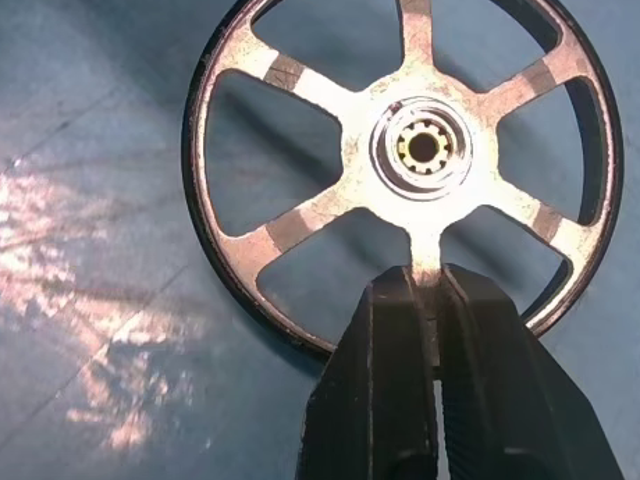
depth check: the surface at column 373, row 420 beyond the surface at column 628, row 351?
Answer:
no
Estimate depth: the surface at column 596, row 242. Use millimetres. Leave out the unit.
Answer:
96
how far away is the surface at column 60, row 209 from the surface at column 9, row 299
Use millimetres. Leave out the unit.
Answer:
20
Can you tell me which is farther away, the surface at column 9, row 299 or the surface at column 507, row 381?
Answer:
surface at column 9, row 299
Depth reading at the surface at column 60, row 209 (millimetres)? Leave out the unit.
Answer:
116
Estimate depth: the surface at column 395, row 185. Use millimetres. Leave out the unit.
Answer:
95
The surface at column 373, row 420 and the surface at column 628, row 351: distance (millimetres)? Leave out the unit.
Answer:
106
